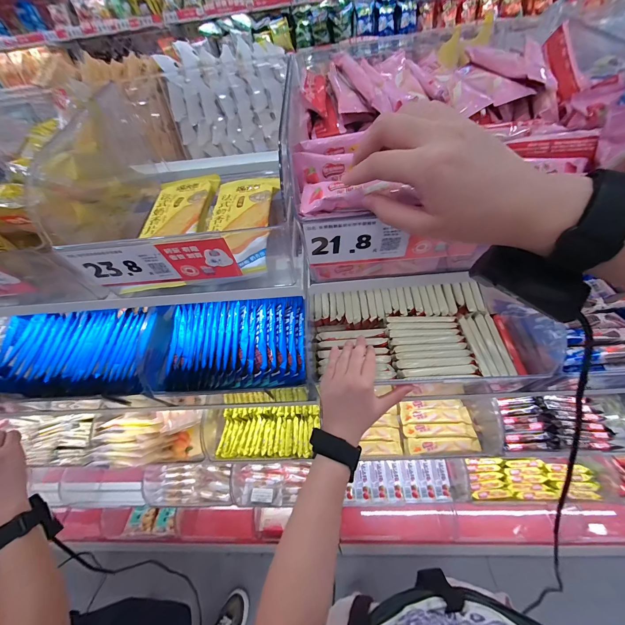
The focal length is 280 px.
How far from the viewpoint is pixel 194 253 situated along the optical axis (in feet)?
0.905

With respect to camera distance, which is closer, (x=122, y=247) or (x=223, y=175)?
(x=122, y=247)

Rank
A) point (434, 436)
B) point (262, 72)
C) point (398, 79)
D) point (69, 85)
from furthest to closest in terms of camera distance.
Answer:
point (434, 436)
point (262, 72)
point (69, 85)
point (398, 79)

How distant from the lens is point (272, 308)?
17.47 inches

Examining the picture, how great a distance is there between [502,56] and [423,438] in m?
0.633

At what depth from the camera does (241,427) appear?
0.639 metres

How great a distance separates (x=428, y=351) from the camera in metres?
0.442

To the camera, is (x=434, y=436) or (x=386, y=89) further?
(x=434, y=436)

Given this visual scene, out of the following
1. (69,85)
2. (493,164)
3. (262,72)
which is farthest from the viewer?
(262,72)

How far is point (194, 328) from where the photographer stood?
42.3 centimetres

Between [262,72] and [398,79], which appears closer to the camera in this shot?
[398,79]

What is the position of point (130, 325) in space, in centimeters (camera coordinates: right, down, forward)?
(-30.1, 2.2, 45.4)

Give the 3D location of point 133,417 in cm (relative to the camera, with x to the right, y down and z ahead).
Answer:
(-38.7, 22.8, 59.4)

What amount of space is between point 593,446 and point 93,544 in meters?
1.514

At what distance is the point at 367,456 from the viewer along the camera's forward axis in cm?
58.0

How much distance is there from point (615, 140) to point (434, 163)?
0.661ft

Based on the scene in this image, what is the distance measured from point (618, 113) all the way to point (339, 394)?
1.192 feet

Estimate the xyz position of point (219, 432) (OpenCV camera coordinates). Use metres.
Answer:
(-0.223, 0.286, 0.658)

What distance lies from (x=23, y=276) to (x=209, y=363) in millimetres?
227

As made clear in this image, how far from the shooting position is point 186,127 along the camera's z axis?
522 mm

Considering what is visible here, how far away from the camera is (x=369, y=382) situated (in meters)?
0.360

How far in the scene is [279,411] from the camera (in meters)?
0.648

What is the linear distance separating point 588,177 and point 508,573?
5.052ft
